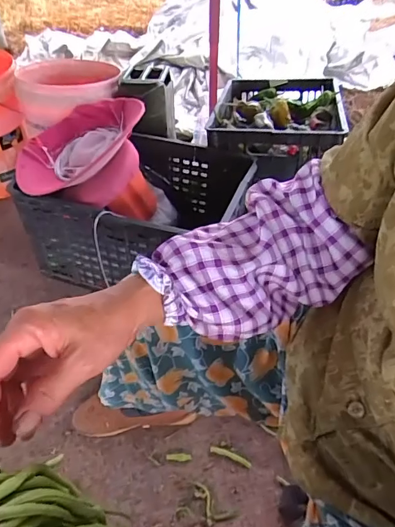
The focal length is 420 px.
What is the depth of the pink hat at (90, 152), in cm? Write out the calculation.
Endpoints: (16, 158), (139, 157)
True span: about 28.7 cm
Span in pixels = sqrt((139 - 16)^2 + (158 - 157)^2) = 123 px
Depth = focal length * true span / span in pixels = 420 * 28.7 / 123 = 98.0 cm
